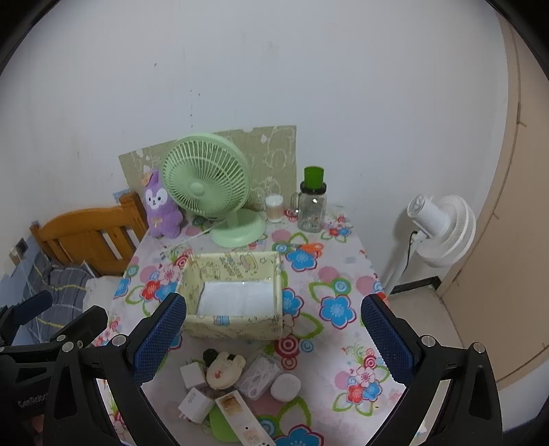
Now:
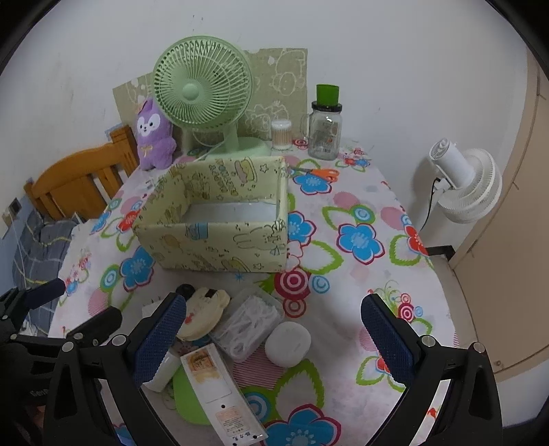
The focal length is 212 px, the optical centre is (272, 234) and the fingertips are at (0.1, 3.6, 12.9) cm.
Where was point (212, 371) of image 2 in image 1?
[238, 407]
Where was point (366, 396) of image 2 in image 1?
[340, 418]
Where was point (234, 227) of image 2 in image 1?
[247, 320]
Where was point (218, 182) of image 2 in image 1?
[227, 269]
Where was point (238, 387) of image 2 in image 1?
[255, 415]
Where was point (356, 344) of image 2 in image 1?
[332, 385]
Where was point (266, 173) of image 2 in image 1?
[265, 263]
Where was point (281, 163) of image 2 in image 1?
[276, 258]
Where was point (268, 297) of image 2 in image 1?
[271, 357]
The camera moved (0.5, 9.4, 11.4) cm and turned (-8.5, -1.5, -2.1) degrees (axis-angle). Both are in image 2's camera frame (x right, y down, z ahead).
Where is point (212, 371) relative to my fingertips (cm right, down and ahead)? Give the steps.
Same point in image 1: (238, 407)
Lens distortion: too large to triangulate
Depth by eye ~ 18.0 cm
Right of the camera ~ -6.3 cm
Down from the camera ~ 14.2 cm
Offset = (right, down, depth) - fingertips = (-6.3, 14.2, 18.0) - (0.1, 3.6, 12.9) = (-6.4, 10.6, 5.1) cm
Between the fingers? no
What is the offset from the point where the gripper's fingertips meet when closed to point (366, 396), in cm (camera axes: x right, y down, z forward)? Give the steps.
Same point in image 1: (340, 418)
Lens distortion: noticeable, but triangulation still works here
Without the rotation = (340, 418) rotated by (8.5, 1.5, 2.1) degrees = (333, 372)
Parallax in x = 333 - 366 = -33 px
Pixels from centre = 333 - 272 = 61 px
Depth = (focal length * move right - pixels from centre * move ahead) / parallax = (212 * 0.5 - 61 * 11.4) / (-33) = (106 - 695.4) / (-33) = -589.4 / (-33) = 17.9 cm
Right of the camera ~ 11.3 cm
Down from the camera ~ 19.3 cm
Offset = (right, down, depth) - fingertips = (11.3, 19.3, 17.9) - (0.1, 3.6, 12.9) = (11.2, 15.7, 5.0) cm
Between the fingers? no
